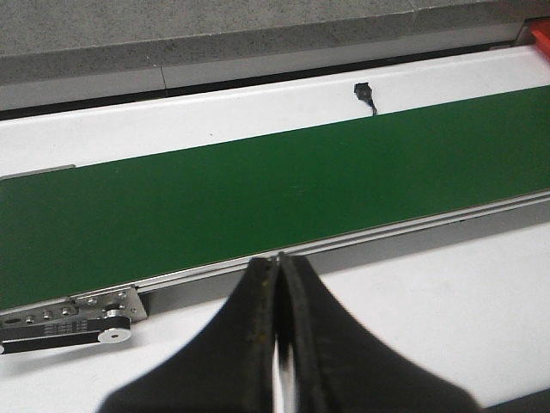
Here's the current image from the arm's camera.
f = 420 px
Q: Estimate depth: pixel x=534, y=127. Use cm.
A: about 49.0 centimeters
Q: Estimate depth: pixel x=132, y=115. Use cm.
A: about 60.0 centimeters
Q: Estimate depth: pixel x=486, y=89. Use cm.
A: about 64.6 centimeters
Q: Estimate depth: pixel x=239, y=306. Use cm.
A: about 8.9 centimeters
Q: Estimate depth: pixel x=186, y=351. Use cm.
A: about 7.1 centimeters
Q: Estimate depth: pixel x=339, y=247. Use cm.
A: about 41.0 centimeters
